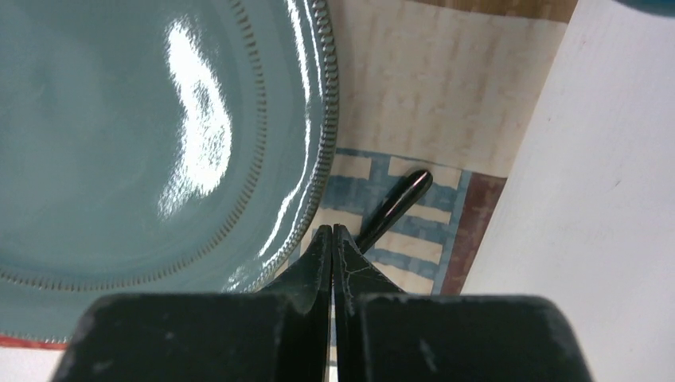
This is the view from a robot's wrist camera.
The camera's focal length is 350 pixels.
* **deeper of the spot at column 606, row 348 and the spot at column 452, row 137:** the spot at column 606, row 348
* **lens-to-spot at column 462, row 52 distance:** 13.8 cm
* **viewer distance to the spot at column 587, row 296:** 20.3 cm
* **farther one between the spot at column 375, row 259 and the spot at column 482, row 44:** the spot at column 375, row 259
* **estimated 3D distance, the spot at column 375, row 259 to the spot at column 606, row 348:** 17.7 cm
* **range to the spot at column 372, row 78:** 14.1 cm
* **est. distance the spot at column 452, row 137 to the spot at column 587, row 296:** 14.1 cm
